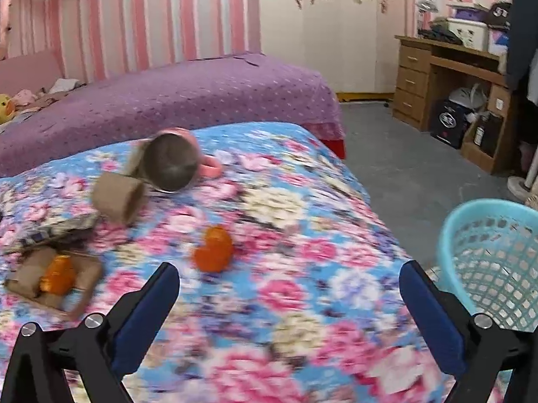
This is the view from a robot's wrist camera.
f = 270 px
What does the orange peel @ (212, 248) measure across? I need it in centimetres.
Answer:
2.9
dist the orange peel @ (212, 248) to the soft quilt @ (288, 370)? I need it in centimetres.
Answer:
11.3
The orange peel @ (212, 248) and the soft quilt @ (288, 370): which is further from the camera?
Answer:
orange peel
